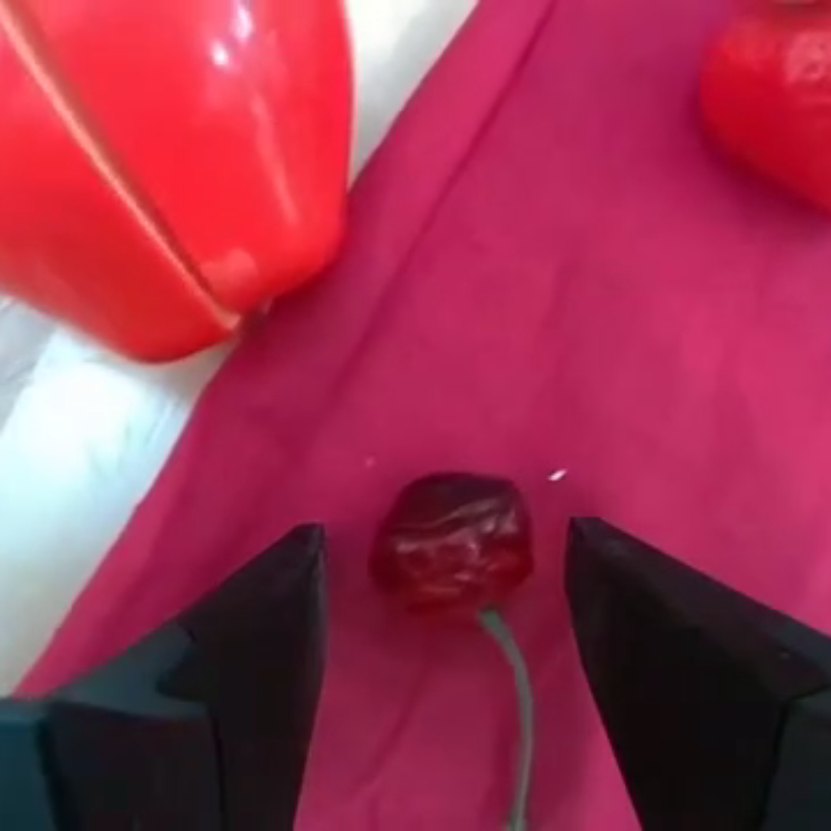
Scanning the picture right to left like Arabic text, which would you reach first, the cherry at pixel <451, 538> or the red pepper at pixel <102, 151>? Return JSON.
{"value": "the cherry"}
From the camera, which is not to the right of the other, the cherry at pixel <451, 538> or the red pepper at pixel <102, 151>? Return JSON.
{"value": "the red pepper"}
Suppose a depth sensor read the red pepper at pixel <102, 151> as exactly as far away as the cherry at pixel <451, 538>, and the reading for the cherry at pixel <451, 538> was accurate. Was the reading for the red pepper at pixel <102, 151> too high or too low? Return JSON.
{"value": "too high"}
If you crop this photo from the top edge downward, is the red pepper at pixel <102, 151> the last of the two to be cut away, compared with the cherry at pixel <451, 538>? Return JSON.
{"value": "no"}
